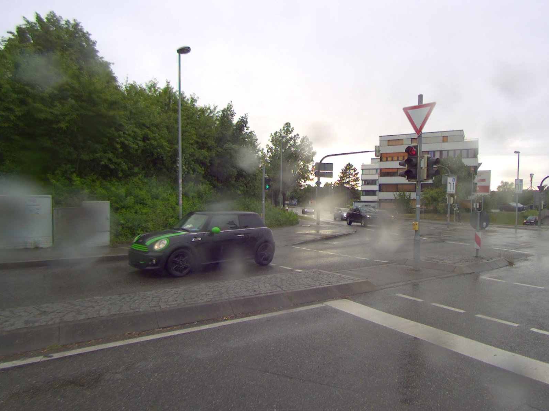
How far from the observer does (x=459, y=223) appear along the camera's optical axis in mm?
10171

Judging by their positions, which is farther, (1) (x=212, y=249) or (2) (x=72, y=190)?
(2) (x=72, y=190)

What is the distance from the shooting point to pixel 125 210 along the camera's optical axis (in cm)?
1406

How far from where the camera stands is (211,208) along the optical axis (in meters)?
19.1

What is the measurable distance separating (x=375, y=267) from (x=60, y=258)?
8.02m

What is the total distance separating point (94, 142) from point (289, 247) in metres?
9.10

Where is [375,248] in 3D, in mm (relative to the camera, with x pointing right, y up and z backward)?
(3904, -1587, -12883)

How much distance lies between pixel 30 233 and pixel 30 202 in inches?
34.8

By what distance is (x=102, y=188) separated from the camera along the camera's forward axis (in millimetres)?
13873

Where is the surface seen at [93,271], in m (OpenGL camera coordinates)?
(-6.00, -2.09, -11.51)

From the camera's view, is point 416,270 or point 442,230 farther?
point 442,230

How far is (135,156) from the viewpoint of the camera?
17097 mm

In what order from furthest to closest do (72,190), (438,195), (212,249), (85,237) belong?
(438,195)
(72,190)
(85,237)
(212,249)

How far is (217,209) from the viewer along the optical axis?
19.0m

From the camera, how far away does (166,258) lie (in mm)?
7998

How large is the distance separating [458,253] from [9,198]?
13509 mm

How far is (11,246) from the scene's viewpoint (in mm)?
10396

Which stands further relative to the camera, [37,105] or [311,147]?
[311,147]

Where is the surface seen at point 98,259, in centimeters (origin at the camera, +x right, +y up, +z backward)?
(-472, -140, -936)

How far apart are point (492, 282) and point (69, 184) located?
1534 cm

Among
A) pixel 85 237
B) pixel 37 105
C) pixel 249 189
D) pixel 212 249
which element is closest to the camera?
pixel 212 249

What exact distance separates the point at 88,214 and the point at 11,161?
13.9ft

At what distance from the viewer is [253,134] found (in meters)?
27.9
